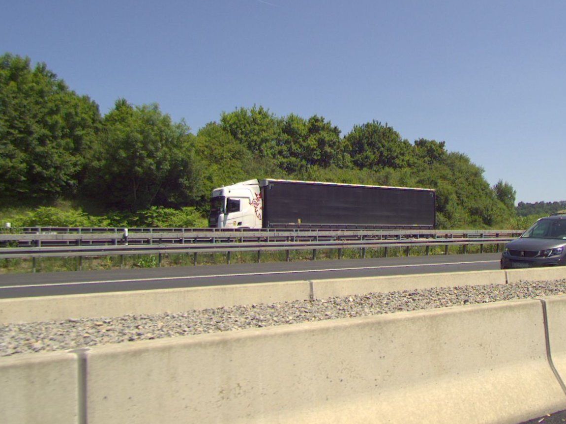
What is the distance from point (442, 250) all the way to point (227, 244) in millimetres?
10717

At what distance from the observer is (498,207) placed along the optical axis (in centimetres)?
5976

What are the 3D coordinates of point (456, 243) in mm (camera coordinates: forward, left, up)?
(27912, -10209, -1815)

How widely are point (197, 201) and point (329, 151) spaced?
55.2 feet

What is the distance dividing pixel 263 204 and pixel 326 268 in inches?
547

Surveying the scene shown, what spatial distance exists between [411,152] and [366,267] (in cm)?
5233

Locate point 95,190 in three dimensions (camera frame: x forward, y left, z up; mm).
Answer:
(40260, 15072, 1684)

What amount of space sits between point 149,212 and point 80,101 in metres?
10.8

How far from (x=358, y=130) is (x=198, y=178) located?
23182 millimetres

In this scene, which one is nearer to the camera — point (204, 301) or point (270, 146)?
point (204, 301)

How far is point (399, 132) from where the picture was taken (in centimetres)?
5975

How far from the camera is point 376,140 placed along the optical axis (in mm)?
57393

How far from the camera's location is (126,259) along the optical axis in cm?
1862

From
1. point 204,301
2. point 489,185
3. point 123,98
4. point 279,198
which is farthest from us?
point 489,185

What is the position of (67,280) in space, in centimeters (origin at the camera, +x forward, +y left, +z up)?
(1276, 547, -167)

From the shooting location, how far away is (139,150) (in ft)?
119

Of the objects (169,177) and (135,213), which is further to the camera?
(169,177)

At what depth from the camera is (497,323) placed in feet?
12.0

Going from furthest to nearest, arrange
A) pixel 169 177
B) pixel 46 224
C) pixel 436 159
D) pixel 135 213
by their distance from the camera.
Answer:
pixel 436 159 → pixel 169 177 → pixel 135 213 → pixel 46 224

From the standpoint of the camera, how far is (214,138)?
155 ft

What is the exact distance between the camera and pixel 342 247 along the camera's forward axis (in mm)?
24061

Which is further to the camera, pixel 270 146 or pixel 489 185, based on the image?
pixel 489 185

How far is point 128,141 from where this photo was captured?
39.4 metres
